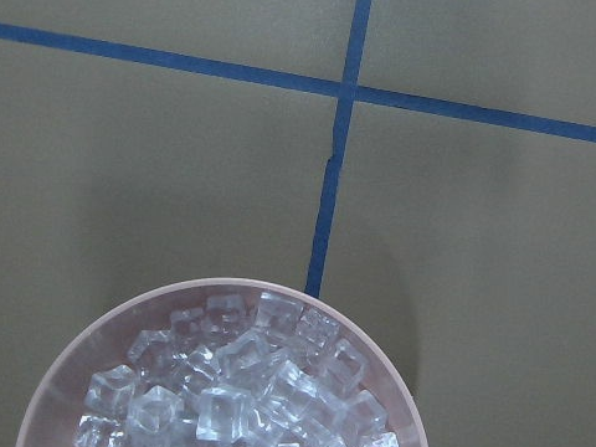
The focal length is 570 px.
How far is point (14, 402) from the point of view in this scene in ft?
1.26

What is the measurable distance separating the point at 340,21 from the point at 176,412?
10.36 inches

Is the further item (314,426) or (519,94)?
(519,94)

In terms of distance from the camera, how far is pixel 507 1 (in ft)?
1.23

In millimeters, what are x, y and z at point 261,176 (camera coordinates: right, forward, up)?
(-24, 380, 31)

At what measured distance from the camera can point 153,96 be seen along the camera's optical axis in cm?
38.4

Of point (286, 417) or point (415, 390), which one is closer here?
point (286, 417)

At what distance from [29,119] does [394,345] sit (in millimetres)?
282

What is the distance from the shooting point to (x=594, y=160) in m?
0.37

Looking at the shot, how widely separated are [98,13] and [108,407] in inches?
9.86

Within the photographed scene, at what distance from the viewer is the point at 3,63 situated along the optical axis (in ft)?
1.27

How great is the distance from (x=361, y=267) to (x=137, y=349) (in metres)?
0.15

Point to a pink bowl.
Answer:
(225, 288)

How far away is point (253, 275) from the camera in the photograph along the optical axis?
380 millimetres

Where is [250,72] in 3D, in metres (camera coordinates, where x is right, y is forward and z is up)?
(-0.031, 0.381, 0.100)

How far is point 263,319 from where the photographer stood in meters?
0.32

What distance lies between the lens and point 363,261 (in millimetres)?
377
